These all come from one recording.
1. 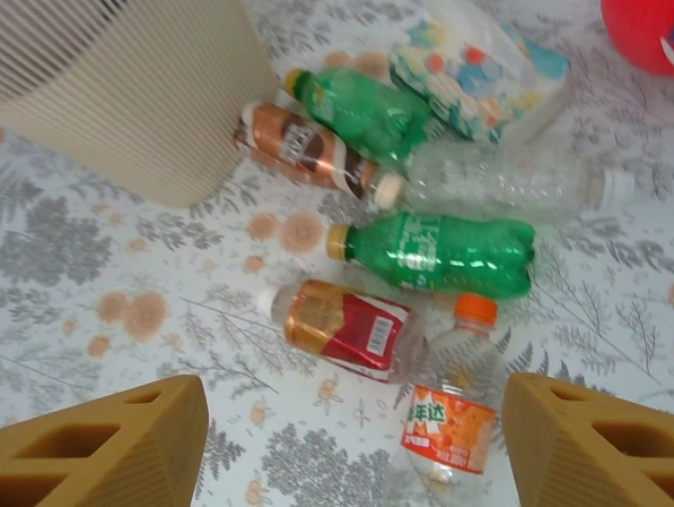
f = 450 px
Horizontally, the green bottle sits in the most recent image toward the right.
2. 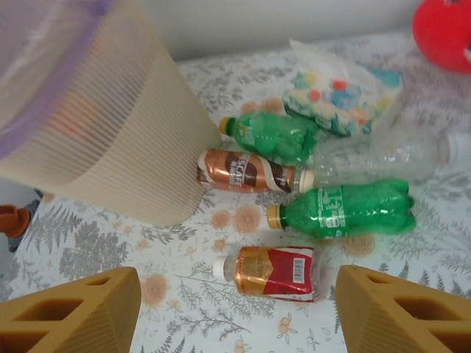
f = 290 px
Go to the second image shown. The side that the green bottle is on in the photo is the right.
